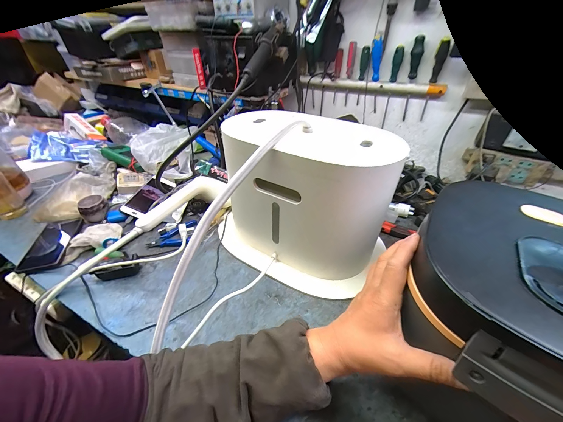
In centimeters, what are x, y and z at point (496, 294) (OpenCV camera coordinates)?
(18.6, 7.2, 20.4)

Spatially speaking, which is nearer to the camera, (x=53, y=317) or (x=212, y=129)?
(x=53, y=317)

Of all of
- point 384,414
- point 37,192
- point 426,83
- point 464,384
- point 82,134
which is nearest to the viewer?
point 464,384

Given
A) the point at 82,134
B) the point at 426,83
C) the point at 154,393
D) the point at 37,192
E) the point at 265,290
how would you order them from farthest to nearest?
the point at 82,134 → the point at 37,192 → the point at 426,83 → the point at 265,290 → the point at 154,393

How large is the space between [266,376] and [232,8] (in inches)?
28.89

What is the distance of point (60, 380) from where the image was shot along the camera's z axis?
0.209 meters

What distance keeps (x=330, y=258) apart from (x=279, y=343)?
21.1 cm

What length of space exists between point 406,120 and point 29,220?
1091 millimetres

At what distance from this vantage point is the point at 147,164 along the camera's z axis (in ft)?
2.378

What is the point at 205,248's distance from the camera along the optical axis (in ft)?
1.842

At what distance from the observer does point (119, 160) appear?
0.787 metres

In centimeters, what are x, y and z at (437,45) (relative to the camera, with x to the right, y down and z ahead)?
(39.5, -41.9, 59.7)

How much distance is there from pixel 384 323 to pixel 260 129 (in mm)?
405

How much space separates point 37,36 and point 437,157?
1.413 metres

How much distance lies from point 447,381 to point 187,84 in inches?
34.06

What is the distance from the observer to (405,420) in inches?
12.35

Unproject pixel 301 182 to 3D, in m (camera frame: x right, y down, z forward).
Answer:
(0.031, -0.045, 0.374)

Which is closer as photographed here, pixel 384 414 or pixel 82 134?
pixel 384 414

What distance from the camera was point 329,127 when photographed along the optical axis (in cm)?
46.8

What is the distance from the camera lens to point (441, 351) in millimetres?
230

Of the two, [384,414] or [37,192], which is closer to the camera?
[384,414]

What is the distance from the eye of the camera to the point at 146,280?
19.25 inches

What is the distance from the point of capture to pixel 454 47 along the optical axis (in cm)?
58.7
